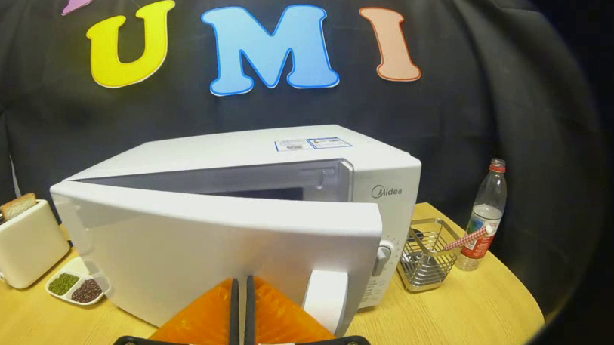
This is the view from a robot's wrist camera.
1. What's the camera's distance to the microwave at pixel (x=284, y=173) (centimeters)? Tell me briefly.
About 21.1 cm from the camera.
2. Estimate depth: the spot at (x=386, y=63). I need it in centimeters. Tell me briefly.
Around 63.6 cm.
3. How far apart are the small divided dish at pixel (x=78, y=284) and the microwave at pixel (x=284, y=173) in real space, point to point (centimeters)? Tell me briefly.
It comes to 45.5 cm.
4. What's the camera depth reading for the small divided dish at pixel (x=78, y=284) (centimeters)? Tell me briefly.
25.8 cm or so.
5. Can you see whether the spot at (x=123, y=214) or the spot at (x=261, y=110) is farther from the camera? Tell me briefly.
Farther: the spot at (x=261, y=110)
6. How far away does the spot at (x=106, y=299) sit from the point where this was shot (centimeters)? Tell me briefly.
25.8 cm, roughly.
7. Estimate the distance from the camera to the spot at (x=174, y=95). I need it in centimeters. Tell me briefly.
Depth: 55.6 cm.
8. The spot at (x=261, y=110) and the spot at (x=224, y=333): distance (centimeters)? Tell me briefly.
Estimated: 60.4 cm.
